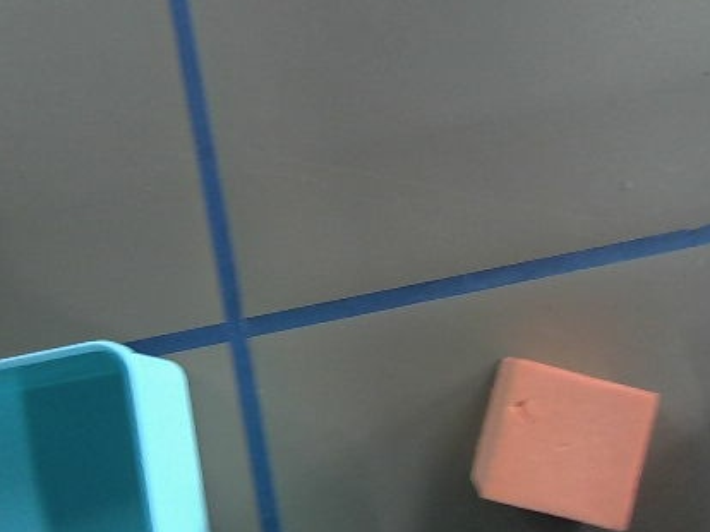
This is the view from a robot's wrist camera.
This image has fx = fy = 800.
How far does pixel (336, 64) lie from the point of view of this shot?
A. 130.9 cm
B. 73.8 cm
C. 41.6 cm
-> C
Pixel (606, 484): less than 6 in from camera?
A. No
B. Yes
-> A
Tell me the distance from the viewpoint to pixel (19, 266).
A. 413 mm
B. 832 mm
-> A
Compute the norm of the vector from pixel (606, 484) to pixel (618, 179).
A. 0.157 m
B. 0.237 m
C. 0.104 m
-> A
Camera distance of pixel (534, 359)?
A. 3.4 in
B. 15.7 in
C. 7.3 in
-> B
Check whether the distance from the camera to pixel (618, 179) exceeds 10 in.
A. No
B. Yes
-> B
